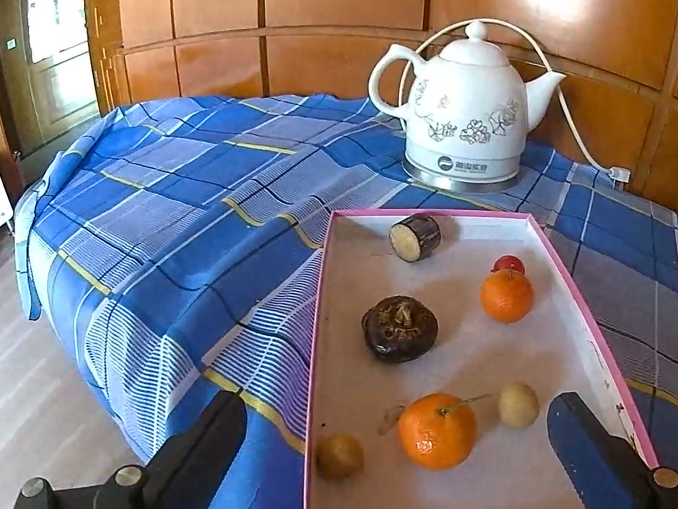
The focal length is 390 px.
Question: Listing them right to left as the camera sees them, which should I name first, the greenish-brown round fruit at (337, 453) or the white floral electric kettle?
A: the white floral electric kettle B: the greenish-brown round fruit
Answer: A: the white floral electric kettle

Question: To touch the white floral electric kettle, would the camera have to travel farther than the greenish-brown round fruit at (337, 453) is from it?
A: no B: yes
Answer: B: yes

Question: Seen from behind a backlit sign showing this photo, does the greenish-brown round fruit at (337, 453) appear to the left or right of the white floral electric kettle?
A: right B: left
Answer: A: right

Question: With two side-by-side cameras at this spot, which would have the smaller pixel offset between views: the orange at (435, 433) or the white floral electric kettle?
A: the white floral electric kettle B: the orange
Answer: A: the white floral electric kettle

